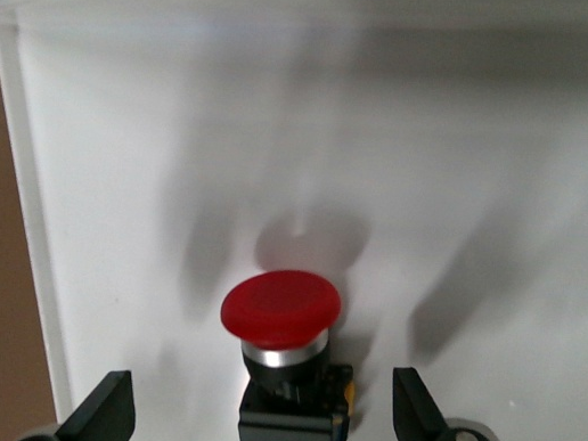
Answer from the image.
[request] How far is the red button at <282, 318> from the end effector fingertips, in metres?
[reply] approx. 0.044 metres
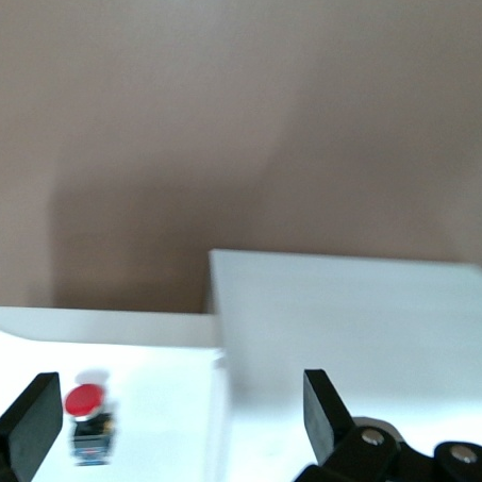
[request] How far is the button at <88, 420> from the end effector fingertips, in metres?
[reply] approx. 0.290 metres
